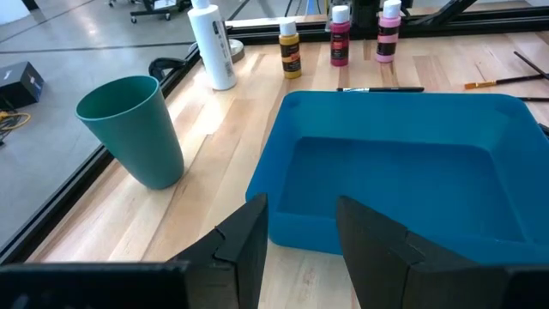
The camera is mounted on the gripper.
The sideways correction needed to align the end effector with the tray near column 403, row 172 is fourteen centimetres right.
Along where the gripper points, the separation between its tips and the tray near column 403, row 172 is twenty centimetres.
